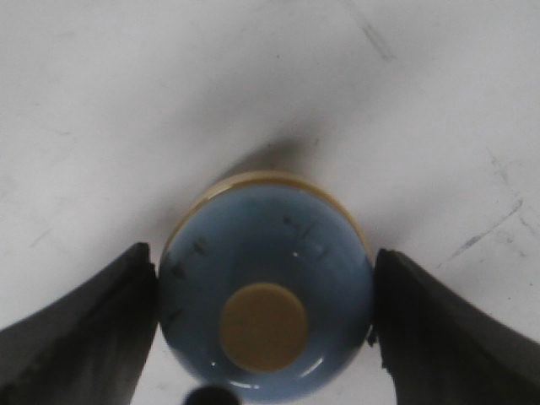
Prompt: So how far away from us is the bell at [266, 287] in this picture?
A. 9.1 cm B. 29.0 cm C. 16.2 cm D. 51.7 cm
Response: A

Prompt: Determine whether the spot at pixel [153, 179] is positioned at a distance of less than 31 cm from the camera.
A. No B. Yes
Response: B

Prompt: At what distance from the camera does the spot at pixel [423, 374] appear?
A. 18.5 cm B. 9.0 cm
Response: B

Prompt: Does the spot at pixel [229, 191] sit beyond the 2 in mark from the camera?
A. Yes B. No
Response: A

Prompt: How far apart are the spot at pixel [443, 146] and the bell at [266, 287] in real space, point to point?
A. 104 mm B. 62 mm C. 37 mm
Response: A

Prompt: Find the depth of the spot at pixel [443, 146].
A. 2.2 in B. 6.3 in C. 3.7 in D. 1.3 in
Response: B

